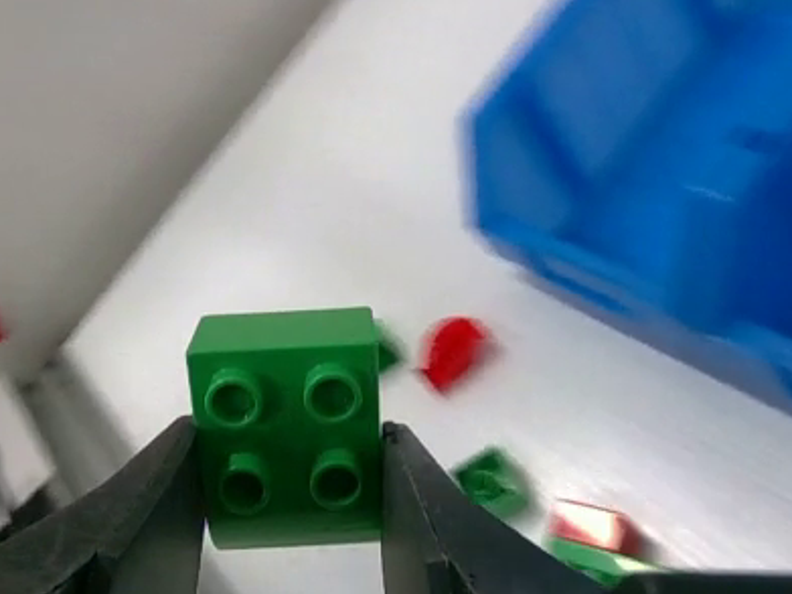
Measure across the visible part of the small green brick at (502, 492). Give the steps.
Actual span ≈ 3.8 cm
Opposite edges: (474, 457), (520, 514)
Span in the image = √((520 - 474)² + (514 - 457)²) = 73 px
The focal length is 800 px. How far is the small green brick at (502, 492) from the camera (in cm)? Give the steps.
Distance = focal length · actual span / span in the image = 800 · 3.8 / 73 = 41.6 cm
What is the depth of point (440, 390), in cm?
48.7
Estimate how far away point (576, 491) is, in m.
0.409
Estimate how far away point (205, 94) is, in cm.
83.6
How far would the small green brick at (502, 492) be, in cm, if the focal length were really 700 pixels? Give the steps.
Distance = focal length · actual span / span in the image = 700 · 3.8 / 73 = 36.4 cm
